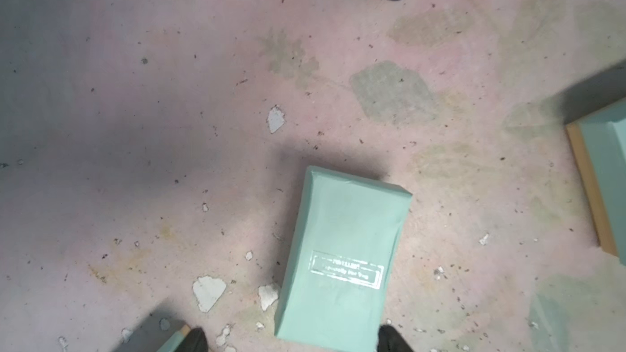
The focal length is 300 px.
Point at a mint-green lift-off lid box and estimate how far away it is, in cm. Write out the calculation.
Position in the image: (353, 212)
Edges: (320, 346), (360, 178)
Span in pixels = sqrt((360 - 320)^2 + (346 - 178)^2) = 173 px
Actual span ≈ 7.8 cm
Depth = focal length * actual span / span in pixels = 300 * 7.8 / 173 = 13.5 cm
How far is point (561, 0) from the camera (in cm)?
15.9
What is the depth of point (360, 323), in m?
0.146
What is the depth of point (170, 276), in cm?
17.0
